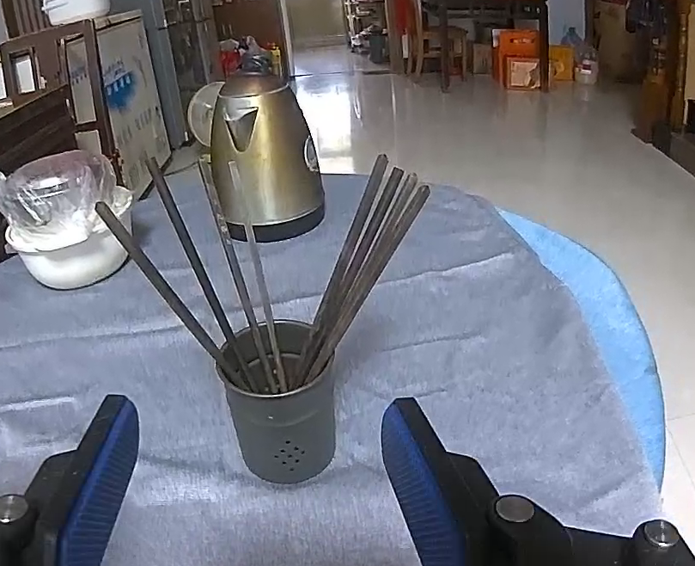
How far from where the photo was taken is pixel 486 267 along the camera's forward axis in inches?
24.45

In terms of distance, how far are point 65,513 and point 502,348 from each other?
47.1cm

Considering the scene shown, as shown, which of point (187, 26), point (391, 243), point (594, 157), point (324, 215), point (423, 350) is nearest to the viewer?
point (391, 243)

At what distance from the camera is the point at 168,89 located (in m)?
2.758

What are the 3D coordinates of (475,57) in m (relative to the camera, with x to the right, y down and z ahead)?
(1.173, -1.920, 4.215)

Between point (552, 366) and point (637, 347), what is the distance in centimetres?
10.6

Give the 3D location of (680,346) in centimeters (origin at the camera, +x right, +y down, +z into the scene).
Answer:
(101.4, 19.2, 135.4)

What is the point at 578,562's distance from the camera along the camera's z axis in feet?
0.256

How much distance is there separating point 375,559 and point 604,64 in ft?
16.560

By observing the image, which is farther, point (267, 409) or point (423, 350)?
point (423, 350)

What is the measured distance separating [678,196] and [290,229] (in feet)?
7.487

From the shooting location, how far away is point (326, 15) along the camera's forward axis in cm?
469.5

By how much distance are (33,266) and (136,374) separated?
0.252 meters

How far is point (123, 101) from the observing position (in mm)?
2144

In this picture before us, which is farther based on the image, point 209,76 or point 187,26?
point 209,76

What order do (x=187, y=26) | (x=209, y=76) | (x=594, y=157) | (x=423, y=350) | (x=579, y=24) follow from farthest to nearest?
1. (x=579, y=24)
2. (x=209, y=76)
3. (x=187, y=26)
4. (x=594, y=157)
5. (x=423, y=350)

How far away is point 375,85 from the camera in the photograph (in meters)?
4.076

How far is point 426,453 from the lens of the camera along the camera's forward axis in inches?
4.12

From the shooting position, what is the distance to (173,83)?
109.39 inches

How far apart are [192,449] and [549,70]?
433.7cm

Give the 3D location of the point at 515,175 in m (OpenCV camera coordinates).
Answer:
(0.827, -0.506, 2.434)

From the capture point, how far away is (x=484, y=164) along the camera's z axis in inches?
100.64
